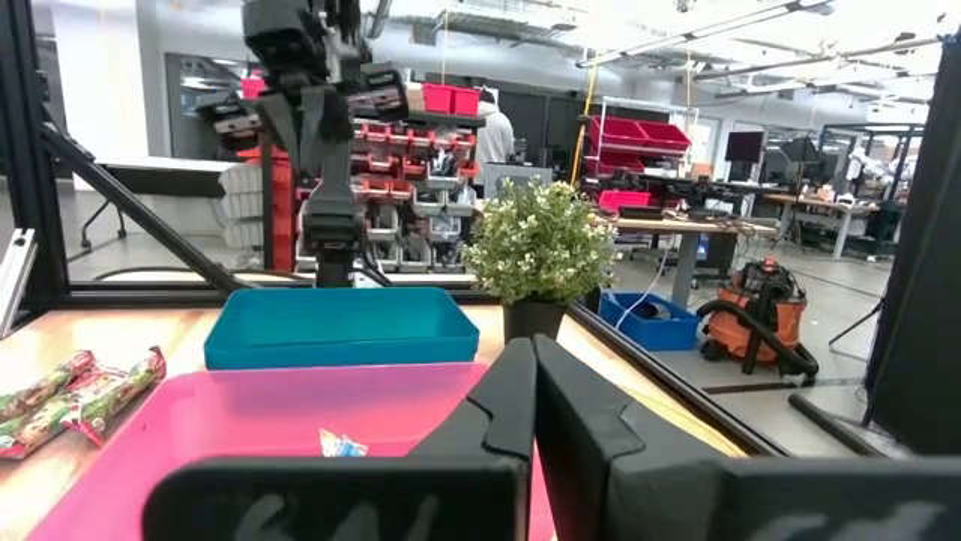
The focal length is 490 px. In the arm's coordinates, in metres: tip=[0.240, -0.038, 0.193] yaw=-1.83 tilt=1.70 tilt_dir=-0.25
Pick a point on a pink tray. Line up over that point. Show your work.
Pink tray: pixel (248, 412)
Going straight down, the gripper lands: below the picture
Offset right in the picture ~ -0.183 m
Offset up in the picture ~ 0.245 m
Picture right, in the arm's axes = (cos(yaw), sin(yaw)) = (cos(-1.83), sin(-1.83)) = (-0.256, -0.967)
Picture up, in the arm's axes = (-sin(yaw), cos(yaw)) = (0.967, -0.256)
Move = offset right * picture right + offset up * picture up = -0.183 * (-0.256, -0.967) + 0.245 * (0.967, -0.256) = (0.284, 0.114) m
Goal = tip + move = (0.240, -0.038) + (0.284, 0.114) = (0.524, 0.076) m
Distance to move = sqrt(0.284**2 + 0.114**2) = 0.306 m
Lined up before moving (within 0.02 m)? 0.306 >= 0.02, so no
